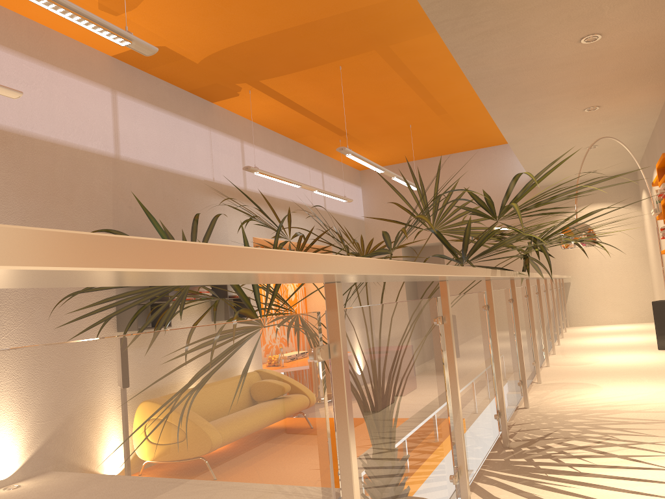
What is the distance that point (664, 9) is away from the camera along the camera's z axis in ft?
12.8

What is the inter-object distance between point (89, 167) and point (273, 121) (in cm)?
347

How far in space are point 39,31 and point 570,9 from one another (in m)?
4.39

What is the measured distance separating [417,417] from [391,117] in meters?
7.40

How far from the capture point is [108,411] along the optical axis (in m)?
0.67

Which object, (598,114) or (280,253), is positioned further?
(598,114)

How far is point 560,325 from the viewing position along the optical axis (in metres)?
8.44

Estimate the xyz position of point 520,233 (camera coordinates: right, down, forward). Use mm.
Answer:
(803, -68, 2461)

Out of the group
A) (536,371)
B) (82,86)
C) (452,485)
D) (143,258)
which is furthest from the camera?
(82,86)

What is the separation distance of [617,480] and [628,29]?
328cm

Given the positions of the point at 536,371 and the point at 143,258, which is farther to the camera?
the point at 536,371

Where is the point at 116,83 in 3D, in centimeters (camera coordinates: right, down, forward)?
(-222, -170, 591)

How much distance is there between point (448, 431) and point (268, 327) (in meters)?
1.27

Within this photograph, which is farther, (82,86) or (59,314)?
(82,86)

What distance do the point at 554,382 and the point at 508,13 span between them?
2.92 m

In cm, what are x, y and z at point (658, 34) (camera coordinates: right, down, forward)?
(244, -161, 430)

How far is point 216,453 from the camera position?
85 cm

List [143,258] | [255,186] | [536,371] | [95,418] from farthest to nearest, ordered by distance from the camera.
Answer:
1. [255,186]
2. [536,371]
3. [95,418]
4. [143,258]

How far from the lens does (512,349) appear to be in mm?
3729

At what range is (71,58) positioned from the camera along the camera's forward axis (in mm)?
5401

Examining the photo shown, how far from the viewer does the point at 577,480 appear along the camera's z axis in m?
2.40

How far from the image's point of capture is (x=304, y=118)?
330 inches

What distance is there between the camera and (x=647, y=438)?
292 cm
